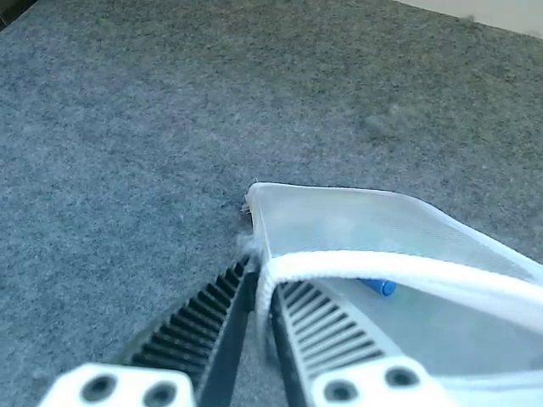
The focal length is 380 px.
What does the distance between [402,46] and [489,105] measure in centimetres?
10.3

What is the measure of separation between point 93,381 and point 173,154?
0.28 metres

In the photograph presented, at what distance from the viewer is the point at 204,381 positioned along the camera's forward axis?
0.264 ft

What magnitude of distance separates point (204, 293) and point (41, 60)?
0.40 meters

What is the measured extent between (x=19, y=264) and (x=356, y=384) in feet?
0.99

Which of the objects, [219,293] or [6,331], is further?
[6,331]

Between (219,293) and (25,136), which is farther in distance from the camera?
(25,136)

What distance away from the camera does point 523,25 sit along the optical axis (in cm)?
38.5

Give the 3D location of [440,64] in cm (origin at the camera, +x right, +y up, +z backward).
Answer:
(16.4, 13.6, -37.4)

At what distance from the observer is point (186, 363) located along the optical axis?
86mm

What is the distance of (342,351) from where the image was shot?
89 millimetres

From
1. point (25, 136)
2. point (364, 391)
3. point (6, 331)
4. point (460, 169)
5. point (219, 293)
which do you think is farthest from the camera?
point (25, 136)

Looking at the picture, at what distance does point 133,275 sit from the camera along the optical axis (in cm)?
28.5

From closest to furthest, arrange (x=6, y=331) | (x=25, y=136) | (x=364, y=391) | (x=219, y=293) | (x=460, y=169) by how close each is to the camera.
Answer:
(x=364, y=391) < (x=219, y=293) < (x=6, y=331) < (x=460, y=169) < (x=25, y=136)

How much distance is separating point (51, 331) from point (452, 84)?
393 mm

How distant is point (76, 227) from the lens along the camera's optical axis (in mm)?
305

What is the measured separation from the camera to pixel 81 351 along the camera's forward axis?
26.1 centimetres

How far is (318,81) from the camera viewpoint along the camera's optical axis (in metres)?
0.37

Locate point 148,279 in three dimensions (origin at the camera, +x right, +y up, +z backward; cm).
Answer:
(-9.0, -5.5, -28.3)

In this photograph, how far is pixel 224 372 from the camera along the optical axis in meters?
0.10

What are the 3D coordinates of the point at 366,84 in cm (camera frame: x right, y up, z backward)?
(9.0, 11.4, -36.5)

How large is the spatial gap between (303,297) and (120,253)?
22.0cm

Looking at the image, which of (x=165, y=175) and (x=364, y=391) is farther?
(x=165, y=175)
